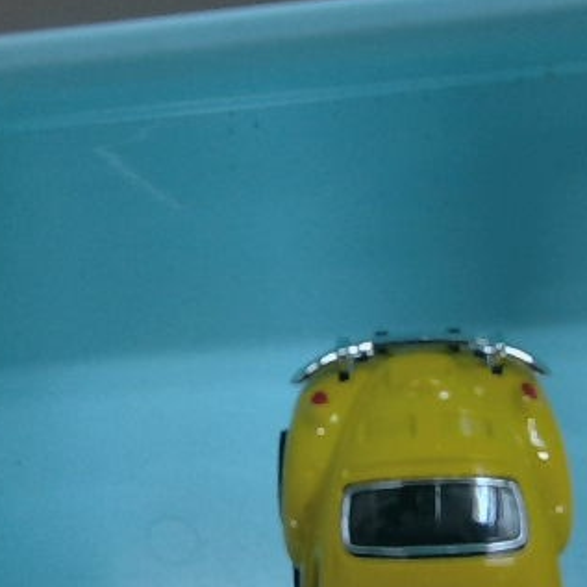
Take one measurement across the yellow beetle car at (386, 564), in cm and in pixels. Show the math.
Actual size ≈ 4.0 cm
Opposite edges: (295, 564), (556, 564)
Size in the image = 556 - 295 = 261 px
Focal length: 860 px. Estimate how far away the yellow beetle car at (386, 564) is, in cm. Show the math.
Distance from the camera = focal length · actual size / size in the image = 860 · 4.0 / 261 = 13.2 cm
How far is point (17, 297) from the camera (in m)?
0.22
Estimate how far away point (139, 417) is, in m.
0.23
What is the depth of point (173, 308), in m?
0.22
